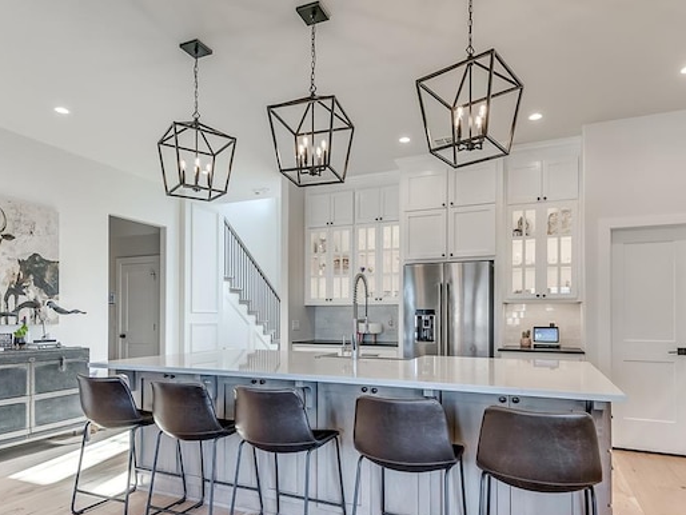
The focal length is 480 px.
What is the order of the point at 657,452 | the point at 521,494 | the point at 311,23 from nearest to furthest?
the point at 521,494 → the point at 311,23 → the point at 657,452

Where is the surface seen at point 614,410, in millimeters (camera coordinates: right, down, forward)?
(2508, 1413, 4369)

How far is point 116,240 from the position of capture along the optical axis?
769cm

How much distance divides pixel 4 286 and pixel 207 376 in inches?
107

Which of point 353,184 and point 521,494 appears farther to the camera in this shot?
point 353,184

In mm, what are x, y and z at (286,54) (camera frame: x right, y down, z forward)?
(-373, -1336, 3232)

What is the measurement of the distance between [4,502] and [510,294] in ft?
14.8

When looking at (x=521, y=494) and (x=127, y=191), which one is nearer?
(x=521, y=494)

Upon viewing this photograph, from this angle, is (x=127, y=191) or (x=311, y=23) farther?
(x=127, y=191)

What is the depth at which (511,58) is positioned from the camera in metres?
3.26

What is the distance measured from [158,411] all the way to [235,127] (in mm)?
2777

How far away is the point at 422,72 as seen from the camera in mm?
3470

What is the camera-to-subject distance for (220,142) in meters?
4.96

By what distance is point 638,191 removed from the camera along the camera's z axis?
427cm

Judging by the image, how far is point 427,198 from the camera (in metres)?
5.36

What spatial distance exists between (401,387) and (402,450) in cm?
36

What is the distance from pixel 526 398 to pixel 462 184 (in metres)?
3.31

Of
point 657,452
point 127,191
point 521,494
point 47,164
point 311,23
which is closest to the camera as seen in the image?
point 521,494

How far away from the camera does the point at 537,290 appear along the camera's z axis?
15.8ft

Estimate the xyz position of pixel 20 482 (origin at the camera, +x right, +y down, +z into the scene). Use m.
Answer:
(-2.38, 1.66, 3.50)

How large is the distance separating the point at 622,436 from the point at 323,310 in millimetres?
3630

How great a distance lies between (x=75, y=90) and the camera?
3779mm

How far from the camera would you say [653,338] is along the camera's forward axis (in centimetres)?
424
